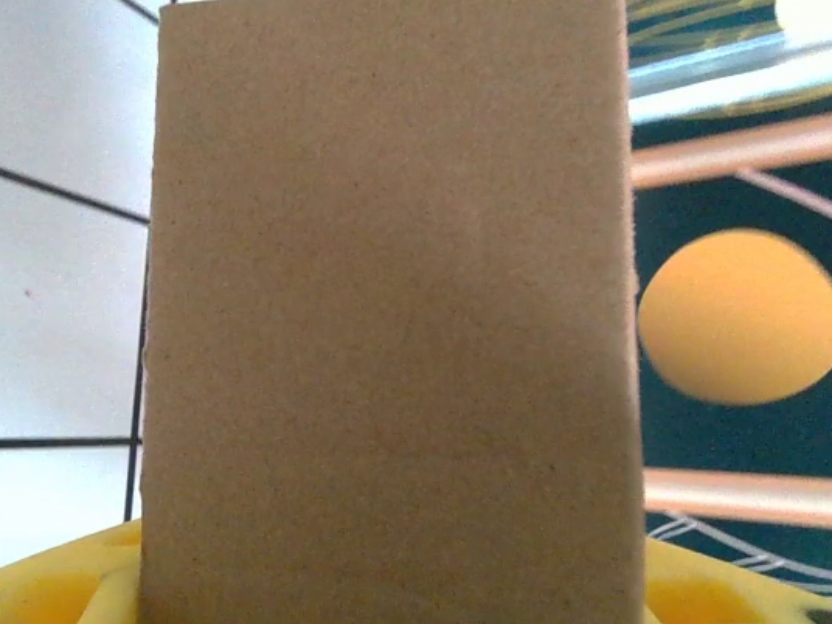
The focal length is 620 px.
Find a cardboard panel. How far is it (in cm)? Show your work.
Pixel: (382, 326)
Endpoints: (149, 317), (632, 317)
Size in the image = 632 - 149 = 483 px
Actual size: about 4.8 cm
Distance from the camera = focal length * actual size / size in the image = 620 * 4.8 / 483 = 6.2 cm
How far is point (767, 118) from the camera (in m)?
0.631
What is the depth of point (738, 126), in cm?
64.4
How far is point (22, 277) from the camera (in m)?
0.234
